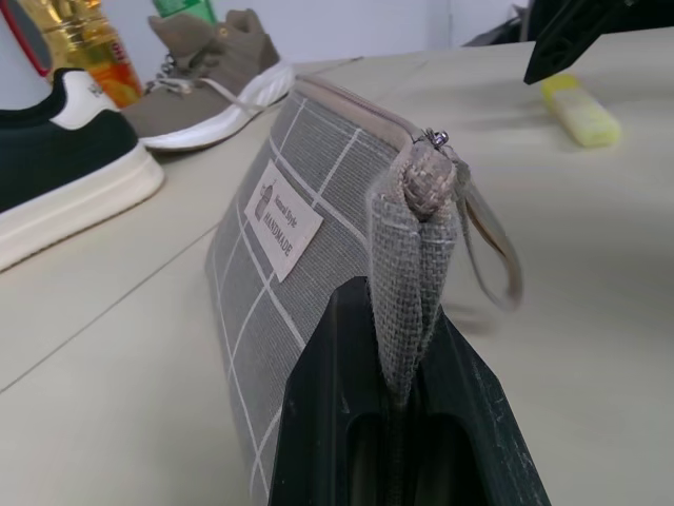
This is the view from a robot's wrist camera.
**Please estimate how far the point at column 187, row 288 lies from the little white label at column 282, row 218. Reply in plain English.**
Measured in 3D, the distance from the point at column 187, row 288 to the little white label at column 282, row 218 is 10.9 centimeters.

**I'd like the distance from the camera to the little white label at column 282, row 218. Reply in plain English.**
The depth of the little white label at column 282, row 218 is 15.2 centimeters.

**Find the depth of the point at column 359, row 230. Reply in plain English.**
The point at column 359, row 230 is at a depth of 11.4 centimeters.

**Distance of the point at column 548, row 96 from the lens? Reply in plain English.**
In this image, the depth of the point at column 548, row 96 is roughly 33.7 centimeters.

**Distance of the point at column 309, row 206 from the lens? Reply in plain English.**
Relative to the camera, the point at column 309, row 206 sits at a depth of 13.8 centimeters.

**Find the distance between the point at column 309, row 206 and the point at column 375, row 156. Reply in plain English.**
Going straight from the point at column 309, row 206 to the point at column 375, row 156 covers 3.4 centimeters.

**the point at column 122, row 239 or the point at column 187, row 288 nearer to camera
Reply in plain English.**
Looking at the point at column 122, row 239 and the point at column 187, row 288, the camera sits closer to the point at column 187, row 288.

